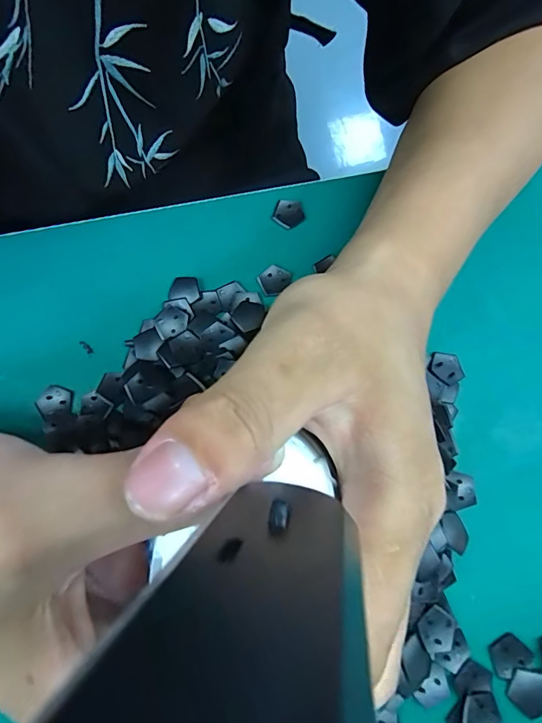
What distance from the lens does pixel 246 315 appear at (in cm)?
25.0

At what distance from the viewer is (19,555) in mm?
91

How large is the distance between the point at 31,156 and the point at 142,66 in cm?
7.8

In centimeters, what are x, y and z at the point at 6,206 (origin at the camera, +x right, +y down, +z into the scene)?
(-19.0, -11.1, 29.5)

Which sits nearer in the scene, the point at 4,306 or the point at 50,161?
the point at 50,161

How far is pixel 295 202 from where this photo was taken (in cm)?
26.4

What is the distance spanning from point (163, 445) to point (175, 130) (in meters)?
0.231

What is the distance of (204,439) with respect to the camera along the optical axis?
0.094 m

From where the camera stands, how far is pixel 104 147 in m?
0.247

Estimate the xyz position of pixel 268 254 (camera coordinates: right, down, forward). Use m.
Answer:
(-0.002, -0.065, 0.259)

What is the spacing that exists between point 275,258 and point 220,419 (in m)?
0.179

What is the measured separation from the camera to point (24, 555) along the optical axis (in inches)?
3.58

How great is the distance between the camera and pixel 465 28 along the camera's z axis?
204 millimetres

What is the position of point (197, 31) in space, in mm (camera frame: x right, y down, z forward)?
(-35, -157, 191)

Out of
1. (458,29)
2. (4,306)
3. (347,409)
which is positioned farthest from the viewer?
(4,306)

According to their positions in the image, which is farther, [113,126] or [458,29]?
[113,126]

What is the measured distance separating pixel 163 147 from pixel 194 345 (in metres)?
0.134

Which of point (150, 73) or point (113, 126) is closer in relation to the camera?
point (150, 73)

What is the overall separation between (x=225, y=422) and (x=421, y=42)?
220mm

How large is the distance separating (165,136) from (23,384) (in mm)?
172

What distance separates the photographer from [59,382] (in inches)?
9.62

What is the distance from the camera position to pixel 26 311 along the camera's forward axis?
10.16 inches

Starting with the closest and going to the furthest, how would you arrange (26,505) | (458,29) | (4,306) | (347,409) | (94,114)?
(26,505) < (347,409) < (458,29) < (94,114) < (4,306)
